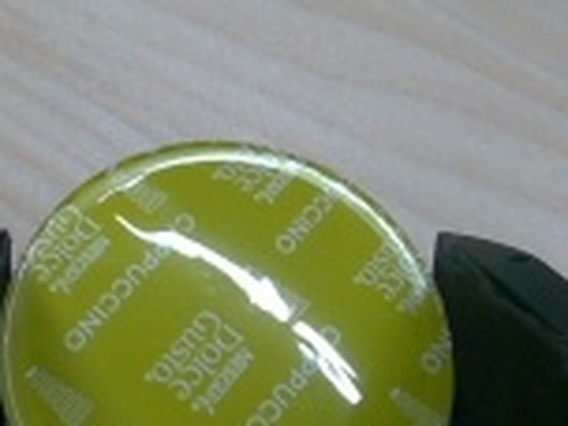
Q: Camera distance of point 50,151, in inches?
A: 5.7
Q: Camera distance of the yellow coffee capsule at 222,360, in inches?
A: 3.2
Q: Camera distance of point 196,349, in inches?
A: 3.2
Q: Camera distance of point 487,24, in inches?
A: 6.6
Q: Camera distance of point 102,110, in inches?
A: 5.9
